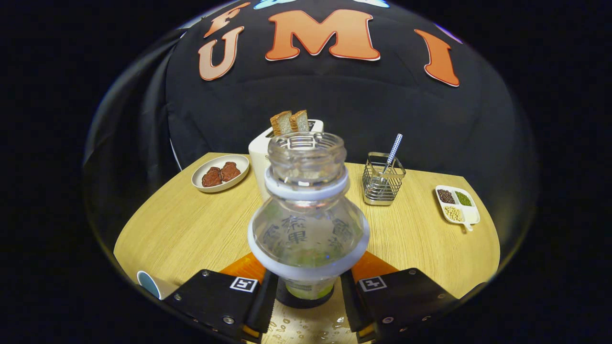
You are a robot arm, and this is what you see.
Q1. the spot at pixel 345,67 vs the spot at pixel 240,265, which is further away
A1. spot at pixel 345,67

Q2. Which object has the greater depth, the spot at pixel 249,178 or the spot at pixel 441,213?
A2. spot at pixel 249,178

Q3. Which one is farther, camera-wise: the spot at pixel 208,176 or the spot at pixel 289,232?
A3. spot at pixel 208,176

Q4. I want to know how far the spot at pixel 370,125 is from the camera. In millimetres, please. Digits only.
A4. 399

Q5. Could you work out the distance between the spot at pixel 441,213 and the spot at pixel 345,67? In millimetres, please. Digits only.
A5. 487

